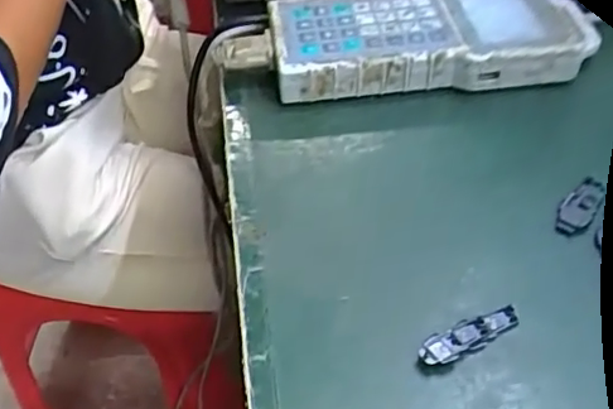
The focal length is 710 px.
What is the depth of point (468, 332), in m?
0.348
